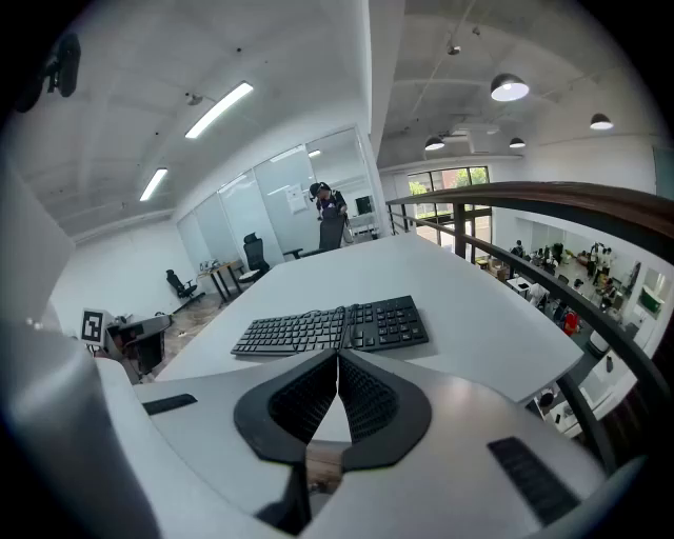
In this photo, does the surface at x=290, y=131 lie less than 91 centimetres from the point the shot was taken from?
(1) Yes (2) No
(2) No
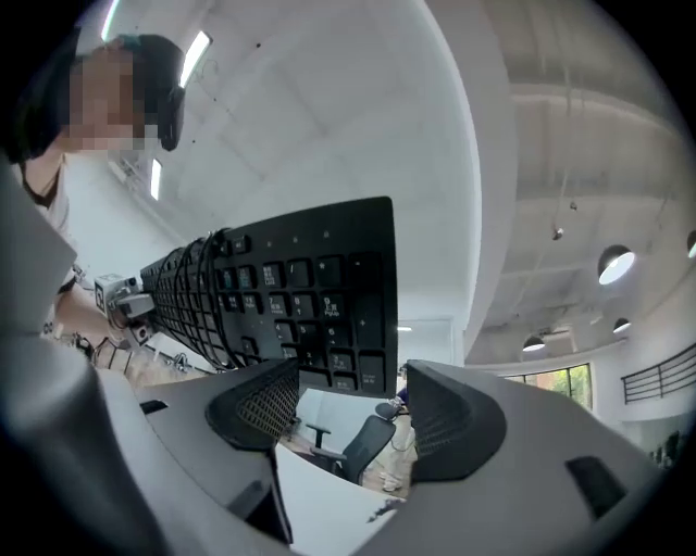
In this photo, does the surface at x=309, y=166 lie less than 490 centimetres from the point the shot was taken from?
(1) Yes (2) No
(1) Yes
